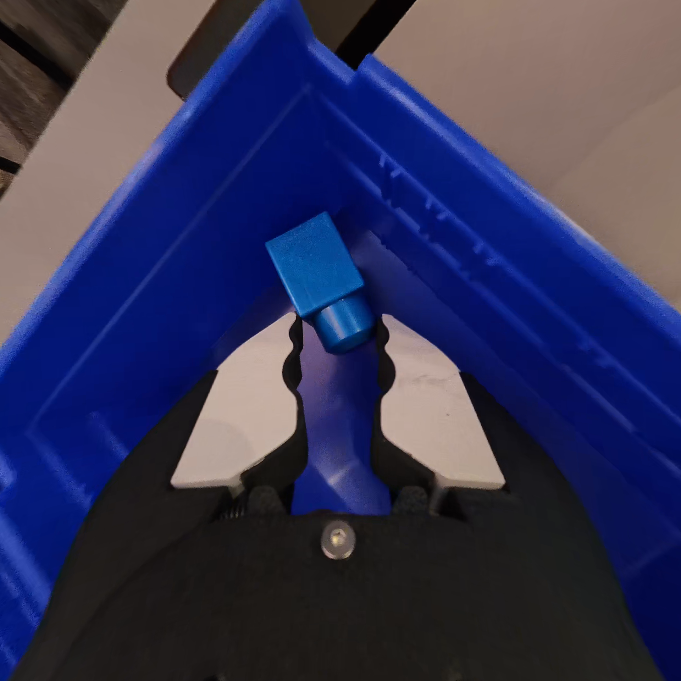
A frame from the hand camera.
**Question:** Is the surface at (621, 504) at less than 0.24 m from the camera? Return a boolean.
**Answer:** true

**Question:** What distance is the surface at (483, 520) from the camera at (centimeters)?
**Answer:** 5.5 cm

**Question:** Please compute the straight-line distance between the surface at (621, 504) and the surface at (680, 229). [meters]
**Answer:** 0.147 m

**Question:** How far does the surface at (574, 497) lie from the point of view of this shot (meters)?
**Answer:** 0.059 m

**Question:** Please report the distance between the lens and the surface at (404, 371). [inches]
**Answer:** 3.6 in

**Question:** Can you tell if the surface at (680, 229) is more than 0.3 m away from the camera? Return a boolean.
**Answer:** false

